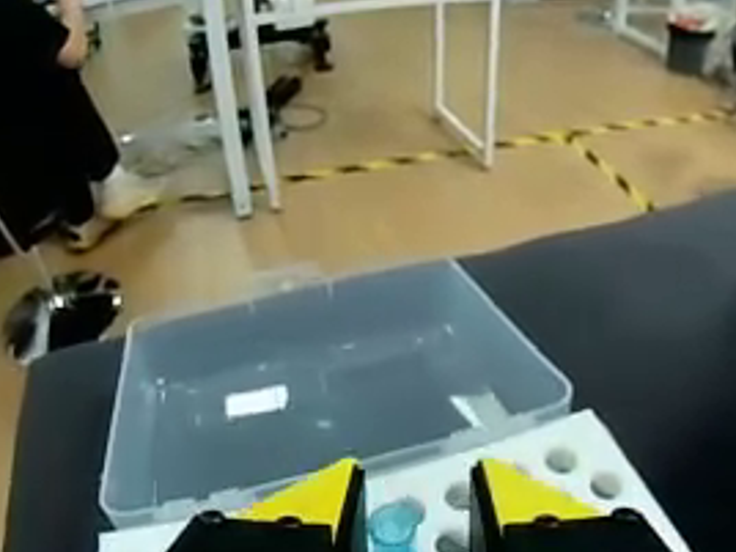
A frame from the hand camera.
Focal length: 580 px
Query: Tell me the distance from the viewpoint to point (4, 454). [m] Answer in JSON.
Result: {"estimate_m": 1.099}
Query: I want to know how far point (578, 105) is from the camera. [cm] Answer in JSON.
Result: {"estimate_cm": 231.6}
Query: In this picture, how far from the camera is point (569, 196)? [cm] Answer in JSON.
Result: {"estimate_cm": 176.1}
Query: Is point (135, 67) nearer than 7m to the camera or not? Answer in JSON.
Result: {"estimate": true}
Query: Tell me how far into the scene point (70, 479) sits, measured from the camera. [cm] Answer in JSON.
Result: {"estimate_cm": 20.4}
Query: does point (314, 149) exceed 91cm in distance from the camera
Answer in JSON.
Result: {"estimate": true}
